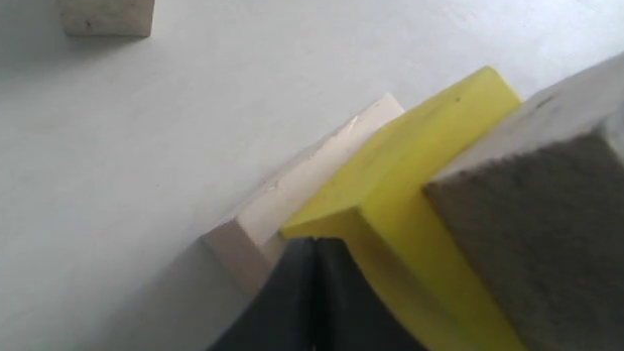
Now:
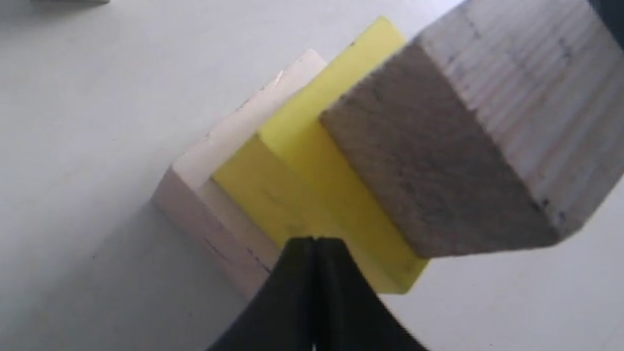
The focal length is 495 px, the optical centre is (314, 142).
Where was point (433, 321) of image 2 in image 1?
out of view
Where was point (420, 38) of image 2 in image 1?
[602, 129]
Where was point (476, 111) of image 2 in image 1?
out of view
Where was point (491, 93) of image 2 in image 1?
out of view
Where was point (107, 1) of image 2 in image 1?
[147, 35]
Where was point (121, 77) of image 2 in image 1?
[164, 115]
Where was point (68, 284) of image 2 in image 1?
[115, 345]
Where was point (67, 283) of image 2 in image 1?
[114, 344]
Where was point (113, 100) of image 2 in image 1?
[156, 141]
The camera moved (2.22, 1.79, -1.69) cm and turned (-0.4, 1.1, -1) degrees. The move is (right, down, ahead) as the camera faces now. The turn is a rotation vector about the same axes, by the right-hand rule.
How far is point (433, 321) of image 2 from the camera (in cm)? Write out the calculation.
In image 1: out of view, so can't triangulate
Depth ≈ 28.8 cm
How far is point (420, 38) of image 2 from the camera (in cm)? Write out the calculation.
In image 1: (602, 129)
Lens distortion: small
With the camera's turn undone = (602, 129) rotated by (0.4, -1.1, 1) degrees = (590, 131)
Disparity in x = 590 − 420 = 170 px
Pixels from centre = 590 − 314 = 276 px
Depth = (focal length × move right − pixels from centre × move ahead) / disparity = (495 × 2.22 − 276 × (-1.69)) / 170 = (1098.9 − (-466.44)) / 170 = 1565.34 / 170 = 9.2 cm
